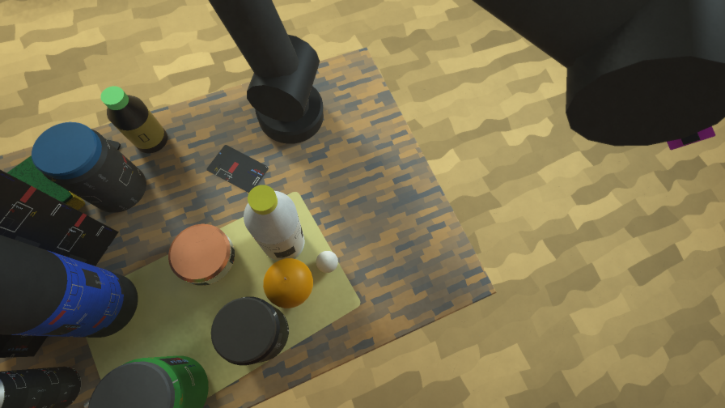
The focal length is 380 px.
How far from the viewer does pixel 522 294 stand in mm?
1210

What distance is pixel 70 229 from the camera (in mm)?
488

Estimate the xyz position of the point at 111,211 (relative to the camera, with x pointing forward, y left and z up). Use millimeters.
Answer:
(579, 378, -12)

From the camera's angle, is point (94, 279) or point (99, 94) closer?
point (94, 279)

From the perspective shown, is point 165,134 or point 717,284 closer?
point 165,134

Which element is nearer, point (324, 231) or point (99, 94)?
point (324, 231)

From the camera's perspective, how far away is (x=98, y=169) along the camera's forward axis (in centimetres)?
48.9

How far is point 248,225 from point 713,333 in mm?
1499

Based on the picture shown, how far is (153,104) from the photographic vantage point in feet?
4.44

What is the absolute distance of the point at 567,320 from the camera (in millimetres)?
1191

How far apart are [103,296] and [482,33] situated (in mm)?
1587

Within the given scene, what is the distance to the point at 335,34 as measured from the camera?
151.5cm

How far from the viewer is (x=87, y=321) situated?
1.482 feet

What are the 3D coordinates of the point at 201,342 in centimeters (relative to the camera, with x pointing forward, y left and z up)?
(53.4, 22.3, -19.2)

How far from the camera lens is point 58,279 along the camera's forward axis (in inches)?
15.36

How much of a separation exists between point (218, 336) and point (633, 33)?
445 millimetres

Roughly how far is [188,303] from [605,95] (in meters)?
0.55
